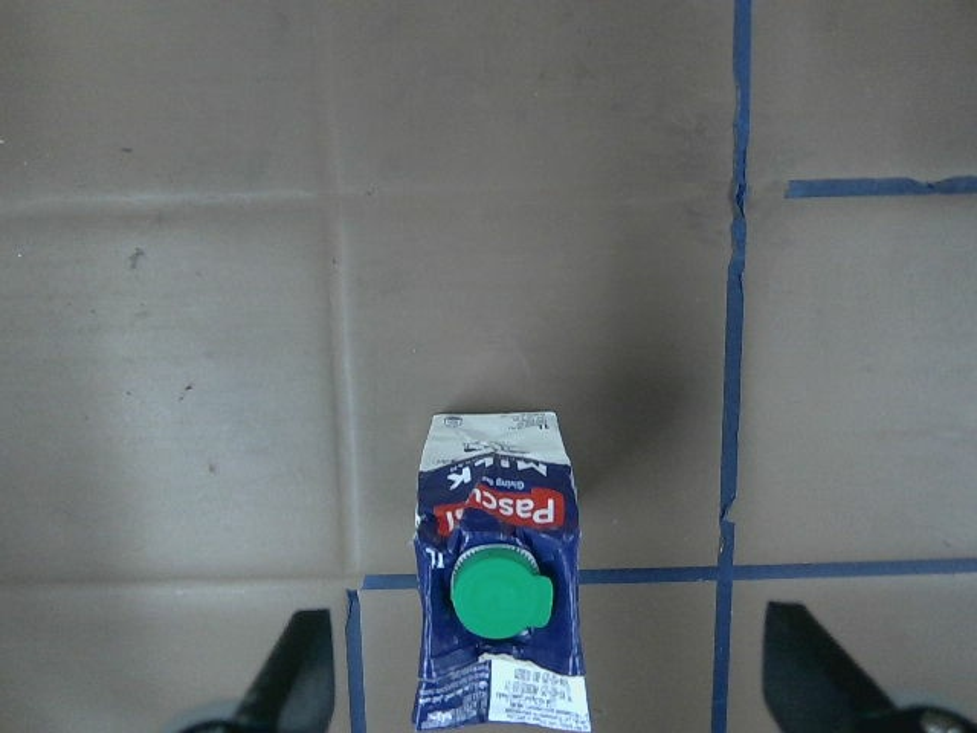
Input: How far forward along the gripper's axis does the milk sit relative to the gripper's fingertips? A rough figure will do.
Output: 8 centimetres
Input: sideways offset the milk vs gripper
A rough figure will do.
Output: Left: 1 centimetre
